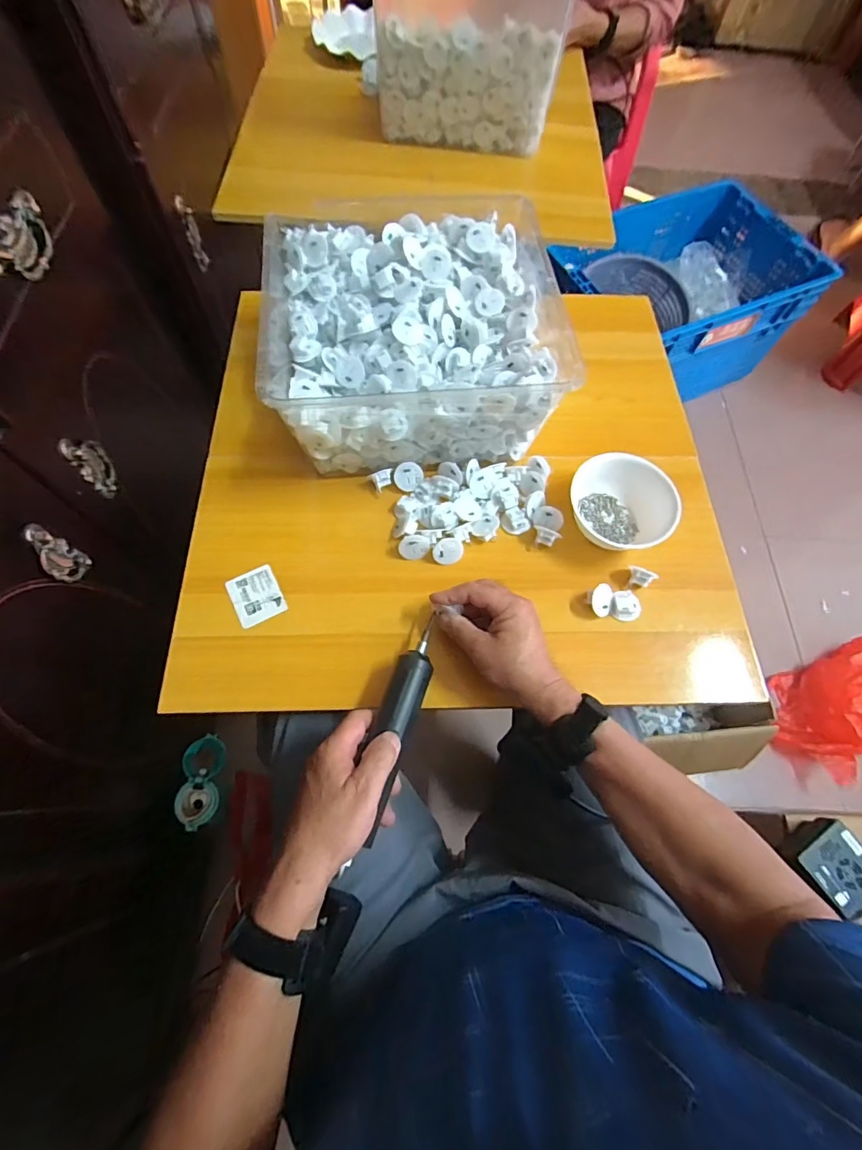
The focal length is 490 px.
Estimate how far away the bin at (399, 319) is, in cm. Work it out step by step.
Edge pixels: (255, 360), (583, 362)
Actual size ≈ 38.7 cm
Apparent size = √((583 − 255)² + (362 − 360)²) = 328 px
Distance = focal length × actual size / apparent size = 490 × 38.7 / 328 = 57.8 cm
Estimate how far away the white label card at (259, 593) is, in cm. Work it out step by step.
Edge pixels: (245, 572), (266, 621)
Actual size ≈ 5.7 cm
Apparent size = √((266 − 245)² + (621 − 572)²) = 53 px
Distance = focal length × actual size / apparent size = 490 × 5.7 / 53 = 52.7 cm
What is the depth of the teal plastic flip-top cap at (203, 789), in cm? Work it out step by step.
Edge pixels: (211, 734), (191, 833)
Actual size ≈ 15.2 cm
Apparent size = √((211 − 191)² + (833 − 734)²) = 101 px
Distance = focal length × actual size / apparent size = 490 × 15.2 / 101 = 73.7 cm
